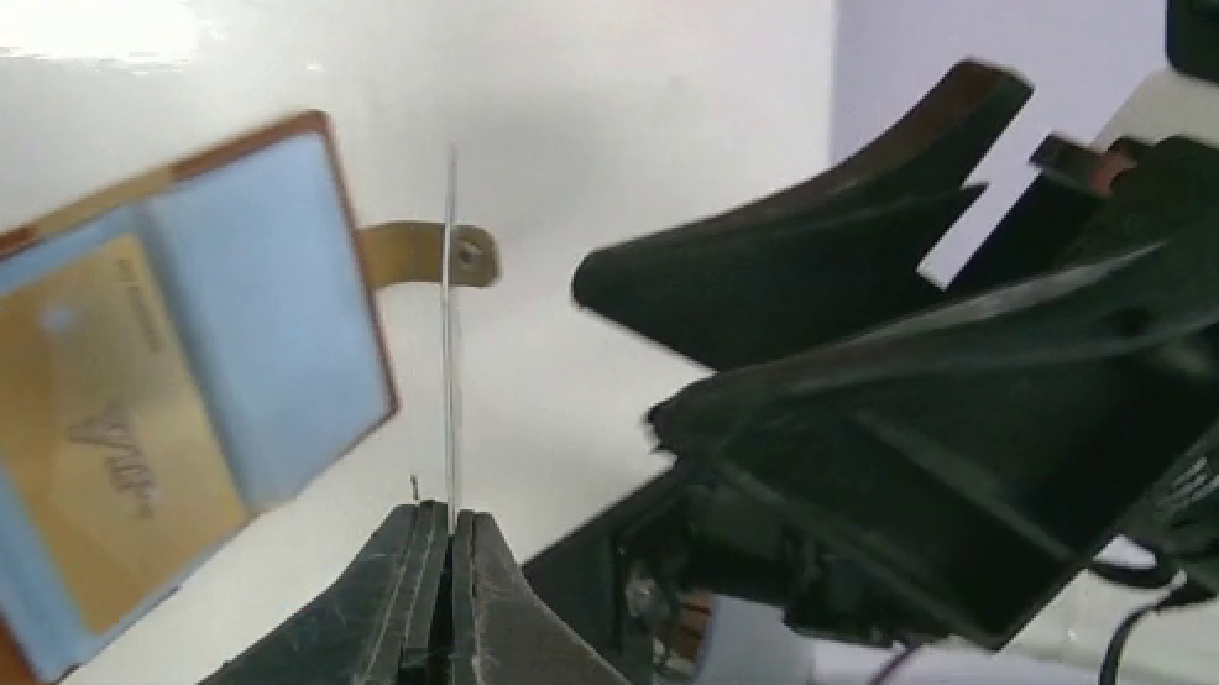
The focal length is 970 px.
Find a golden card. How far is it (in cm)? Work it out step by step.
Position in the image: (75, 379)
Endpoints: (12, 483), (198, 390)
Apparent span = sqrt((198 - 12)^2 + (483 - 390)^2) = 208 px
Real span ≈ 5.3 cm
Depth = focal length * real span / apparent span = 970 * 5.3 / 208 = 24.7 cm
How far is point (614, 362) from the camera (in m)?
0.471
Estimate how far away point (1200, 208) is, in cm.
18.7
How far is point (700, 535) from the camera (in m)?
0.546
